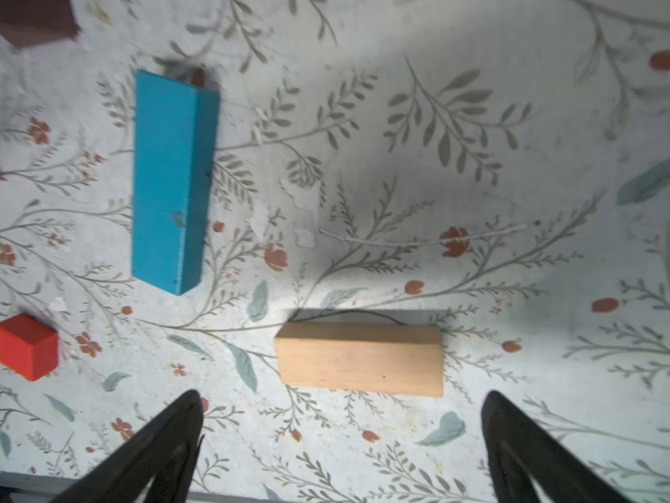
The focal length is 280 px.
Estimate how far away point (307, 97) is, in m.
0.115
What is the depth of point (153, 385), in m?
0.181
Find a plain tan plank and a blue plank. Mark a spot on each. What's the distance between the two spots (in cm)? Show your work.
Plain tan plank: pixel (386, 359), depth: about 12.1 cm
Blue plank: pixel (177, 109), depth: about 11.3 cm
Gap across the image: about 12.9 cm
Depth gap = 12.1 - 11.3 = 0.8 cm
Distance = sqrt(gap across the image^2 + depth gap^2) = sqrt(12.9^2 + 0.8^2) = 12.9 cm
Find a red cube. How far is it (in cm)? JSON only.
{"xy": [26, 341], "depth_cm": 17.7}
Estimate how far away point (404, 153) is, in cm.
11.1
